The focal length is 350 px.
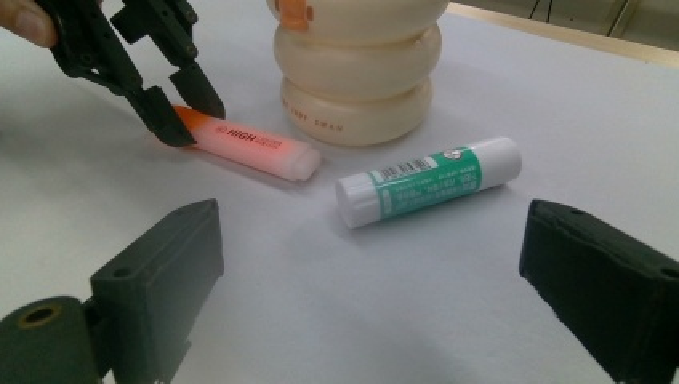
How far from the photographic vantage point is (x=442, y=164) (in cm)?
17.1

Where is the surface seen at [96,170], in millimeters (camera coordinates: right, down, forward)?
(-149, -14, 213)

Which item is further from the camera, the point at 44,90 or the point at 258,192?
the point at 44,90

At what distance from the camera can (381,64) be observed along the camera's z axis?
180mm

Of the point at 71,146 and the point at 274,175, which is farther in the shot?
the point at 71,146

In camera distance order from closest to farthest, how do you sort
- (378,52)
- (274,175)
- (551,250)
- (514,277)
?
(551,250) → (514,277) → (378,52) → (274,175)

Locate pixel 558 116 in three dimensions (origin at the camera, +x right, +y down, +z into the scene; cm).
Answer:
(15.3, -5.3, 24.0)

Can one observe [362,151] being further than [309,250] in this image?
Yes

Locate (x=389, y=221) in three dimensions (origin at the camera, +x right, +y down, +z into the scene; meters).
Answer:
(0.026, 0.015, 0.177)

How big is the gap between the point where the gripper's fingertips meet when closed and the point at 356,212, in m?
0.049

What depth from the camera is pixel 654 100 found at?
0.252m

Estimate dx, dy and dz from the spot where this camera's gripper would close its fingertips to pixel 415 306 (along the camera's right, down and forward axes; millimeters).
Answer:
(23, 39, 33)

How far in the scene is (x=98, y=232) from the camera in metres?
0.178

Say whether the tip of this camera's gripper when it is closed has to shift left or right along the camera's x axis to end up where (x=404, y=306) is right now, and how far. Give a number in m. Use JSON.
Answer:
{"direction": "right", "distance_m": 0.019}

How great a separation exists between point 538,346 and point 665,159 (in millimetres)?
160

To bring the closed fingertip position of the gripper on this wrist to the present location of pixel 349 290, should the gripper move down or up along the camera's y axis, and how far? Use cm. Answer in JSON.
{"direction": "down", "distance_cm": 3.4}

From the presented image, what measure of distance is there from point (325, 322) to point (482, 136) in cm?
15.7

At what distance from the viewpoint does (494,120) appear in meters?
0.237

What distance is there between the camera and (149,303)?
61mm

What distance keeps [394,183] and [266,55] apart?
0.217 meters

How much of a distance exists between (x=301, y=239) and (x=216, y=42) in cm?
26.4

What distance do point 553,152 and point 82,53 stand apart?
0.266 m

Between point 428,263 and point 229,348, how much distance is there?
0.301ft

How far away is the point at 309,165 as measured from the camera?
19.3cm

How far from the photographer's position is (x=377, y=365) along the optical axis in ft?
0.424

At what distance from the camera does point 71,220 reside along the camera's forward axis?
0.185 metres

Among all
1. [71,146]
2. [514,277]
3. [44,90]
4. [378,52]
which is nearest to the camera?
[514,277]
